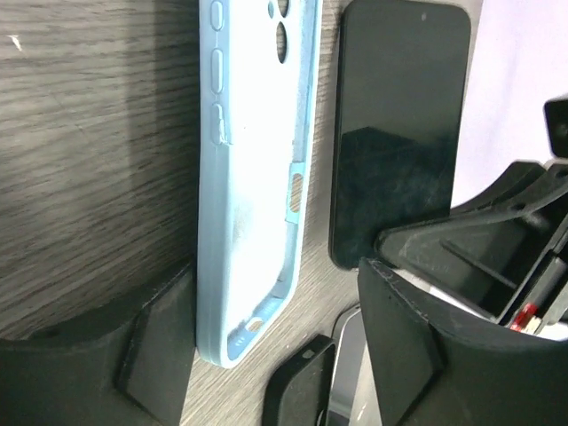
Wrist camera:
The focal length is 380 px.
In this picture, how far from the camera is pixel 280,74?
155 mm

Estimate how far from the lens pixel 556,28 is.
469 mm

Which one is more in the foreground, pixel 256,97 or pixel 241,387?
Pixel 256,97

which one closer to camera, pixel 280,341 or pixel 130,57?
Pixel 130,57

